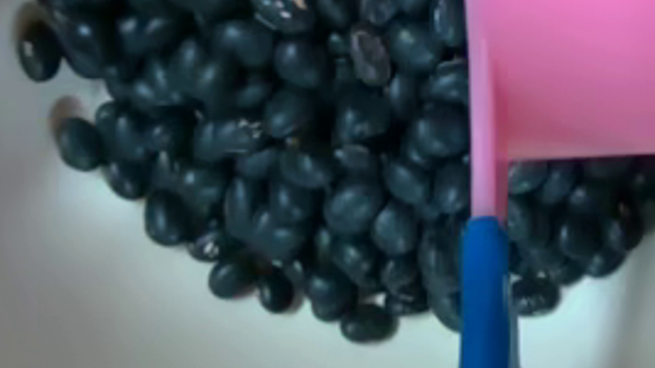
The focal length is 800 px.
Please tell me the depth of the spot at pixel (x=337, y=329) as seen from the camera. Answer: Approx. 6.8 in.
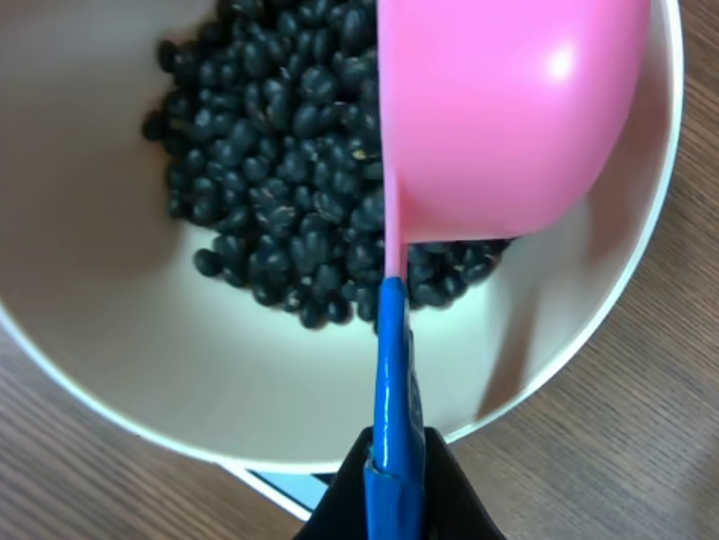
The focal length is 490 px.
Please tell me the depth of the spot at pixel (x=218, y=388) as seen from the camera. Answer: Approx. 5.5 in.
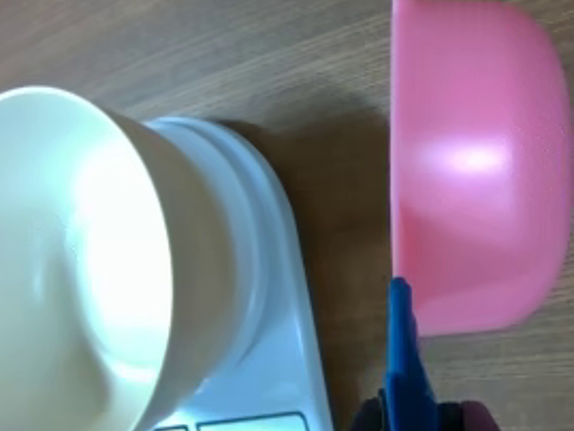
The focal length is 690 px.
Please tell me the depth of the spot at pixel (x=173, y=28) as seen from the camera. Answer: Approx. 16.3 in.
